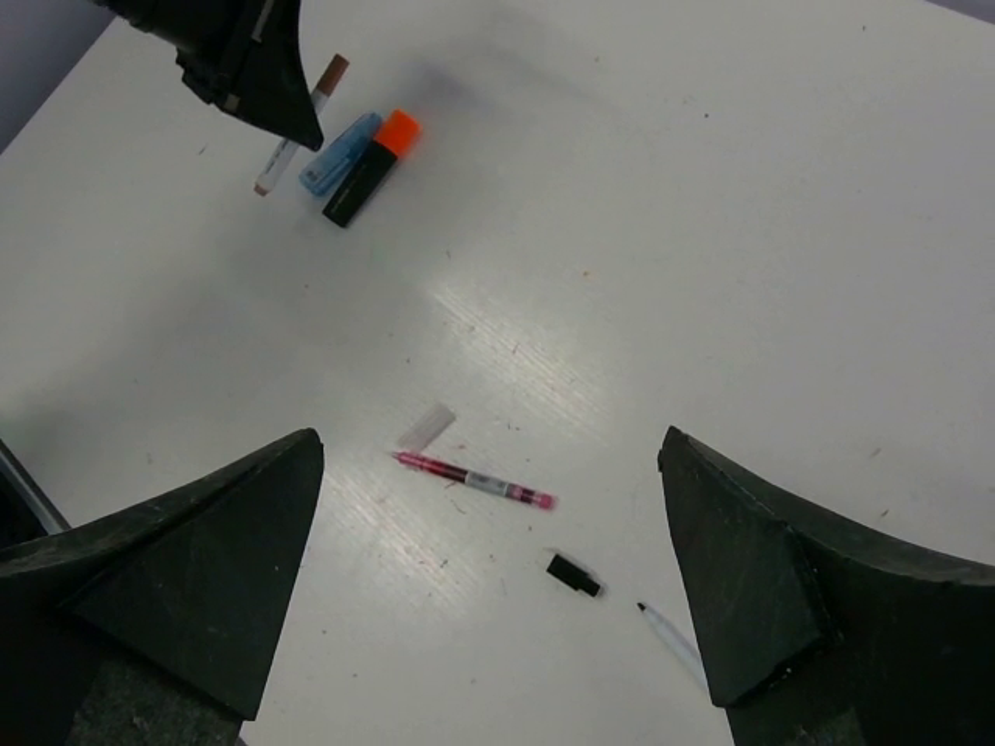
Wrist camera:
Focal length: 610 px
Operator: Suppose a half-photo thumbnail must include the white pen seen at (285,151). Which half, left or right, should it show?
Robot: Left.
Operator: If the image is turned a quarter turn clockwise, does the white pen seen at (285,151) end up lower or higher than the red pen seen at (544,501)?
Robot: Higher.
